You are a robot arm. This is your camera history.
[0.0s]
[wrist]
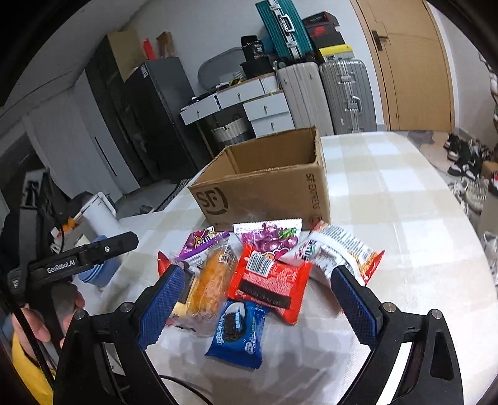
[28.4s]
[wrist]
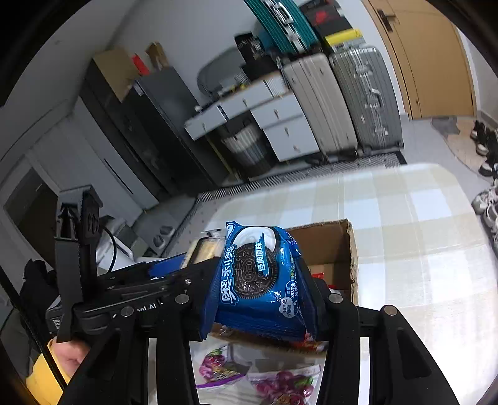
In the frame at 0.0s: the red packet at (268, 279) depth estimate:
0.170 meters
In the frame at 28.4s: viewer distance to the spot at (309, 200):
0.411 meters
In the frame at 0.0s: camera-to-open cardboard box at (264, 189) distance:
0.236 meters
